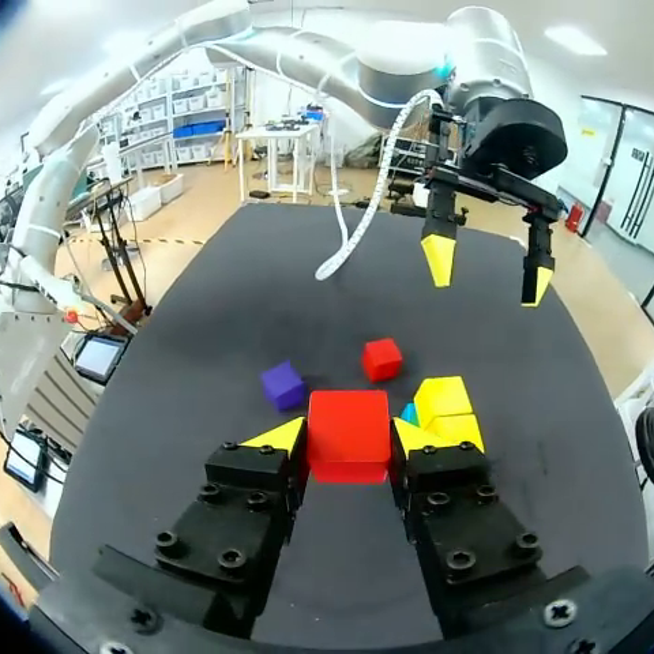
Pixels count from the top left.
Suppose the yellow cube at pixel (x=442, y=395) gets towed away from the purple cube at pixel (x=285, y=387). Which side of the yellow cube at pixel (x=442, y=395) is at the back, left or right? left
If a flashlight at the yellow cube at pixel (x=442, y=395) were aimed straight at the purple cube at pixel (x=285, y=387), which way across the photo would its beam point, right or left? left
